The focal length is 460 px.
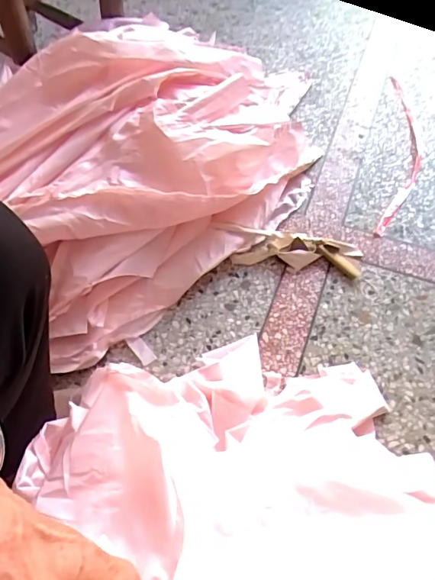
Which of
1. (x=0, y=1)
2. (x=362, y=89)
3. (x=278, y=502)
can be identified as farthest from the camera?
(x=362, y=89)

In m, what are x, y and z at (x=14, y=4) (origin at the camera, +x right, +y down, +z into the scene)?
(-0.321, -0.453, 0.727)

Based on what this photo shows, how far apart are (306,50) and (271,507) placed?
3.148ft

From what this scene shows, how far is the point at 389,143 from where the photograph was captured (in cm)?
90.1

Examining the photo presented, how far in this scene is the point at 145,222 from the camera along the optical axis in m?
0.650

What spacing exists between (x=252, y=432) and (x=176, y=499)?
6.02 inches

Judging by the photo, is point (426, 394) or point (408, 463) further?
point (426, 394)

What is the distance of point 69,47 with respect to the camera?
0.636 meters

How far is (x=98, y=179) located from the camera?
2.012 ft

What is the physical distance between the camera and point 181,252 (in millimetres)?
696

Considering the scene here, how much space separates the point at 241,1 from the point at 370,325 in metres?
0.815

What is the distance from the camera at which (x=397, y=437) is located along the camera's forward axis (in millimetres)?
612

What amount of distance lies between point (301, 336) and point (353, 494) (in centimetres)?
27.3

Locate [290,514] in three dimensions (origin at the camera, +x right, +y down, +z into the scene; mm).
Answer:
(70, 215, 438)

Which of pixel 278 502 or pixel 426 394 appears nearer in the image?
pixel 278 502

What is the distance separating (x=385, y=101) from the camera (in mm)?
961

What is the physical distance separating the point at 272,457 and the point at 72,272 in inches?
13.66

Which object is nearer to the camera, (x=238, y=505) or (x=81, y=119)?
(x=238, y=505)

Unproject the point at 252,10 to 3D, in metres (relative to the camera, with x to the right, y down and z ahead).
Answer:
(0.085, -0.667, 1.093)

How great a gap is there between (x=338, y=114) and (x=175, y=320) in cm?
56.3

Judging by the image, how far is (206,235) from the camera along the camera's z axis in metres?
0.720

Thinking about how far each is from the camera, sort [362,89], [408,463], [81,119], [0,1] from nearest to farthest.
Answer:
1. [408,463]
2. [81,119]
3. [0,1]
4. [362,89]

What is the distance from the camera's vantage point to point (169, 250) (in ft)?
2.262
